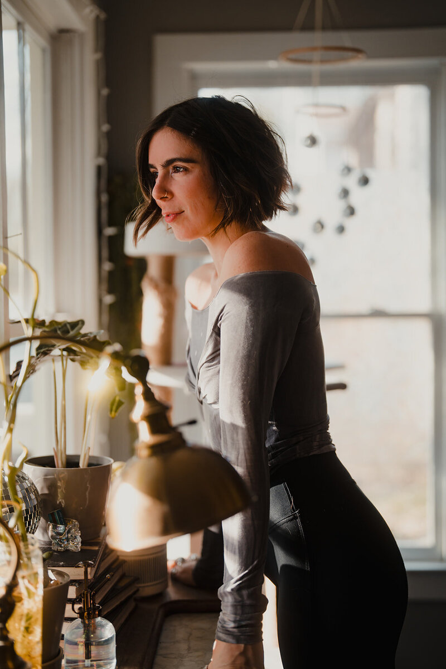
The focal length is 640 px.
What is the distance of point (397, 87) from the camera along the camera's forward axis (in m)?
2.76

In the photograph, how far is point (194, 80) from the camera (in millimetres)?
2732

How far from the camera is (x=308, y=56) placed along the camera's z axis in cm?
260

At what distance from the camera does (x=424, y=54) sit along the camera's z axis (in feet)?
8.48

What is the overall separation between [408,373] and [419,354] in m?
0.10

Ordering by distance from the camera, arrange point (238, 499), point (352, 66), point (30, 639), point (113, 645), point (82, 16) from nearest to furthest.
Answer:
point (238, 499) → point (30, 639) → point (113, 645) → point (82, 16) → point (352, 66)

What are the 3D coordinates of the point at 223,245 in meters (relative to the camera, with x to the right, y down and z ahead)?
(0.00, -0.16, 1.16)

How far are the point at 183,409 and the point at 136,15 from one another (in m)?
1.63

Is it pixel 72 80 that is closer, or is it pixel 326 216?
pixel 72 80

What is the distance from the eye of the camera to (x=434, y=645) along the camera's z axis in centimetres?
272

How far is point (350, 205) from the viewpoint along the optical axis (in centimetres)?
269

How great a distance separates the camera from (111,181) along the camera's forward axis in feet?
8.31

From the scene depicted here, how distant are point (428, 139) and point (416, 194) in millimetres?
243

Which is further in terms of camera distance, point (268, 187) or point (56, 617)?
point (268, 187)

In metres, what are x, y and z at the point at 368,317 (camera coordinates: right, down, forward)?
(0.64, -0.08, 2.81)

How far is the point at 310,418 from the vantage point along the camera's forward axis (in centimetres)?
102

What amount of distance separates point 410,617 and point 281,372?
224 centimetres

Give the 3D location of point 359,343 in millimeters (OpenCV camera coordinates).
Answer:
(608, 41, 2838)

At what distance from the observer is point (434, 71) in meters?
2.72

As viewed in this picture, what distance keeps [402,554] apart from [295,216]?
1574 millimetres

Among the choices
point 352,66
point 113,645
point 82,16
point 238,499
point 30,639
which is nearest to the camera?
point 238,499

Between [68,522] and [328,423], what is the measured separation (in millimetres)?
505

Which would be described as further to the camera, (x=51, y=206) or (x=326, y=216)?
(x=326, y=216)
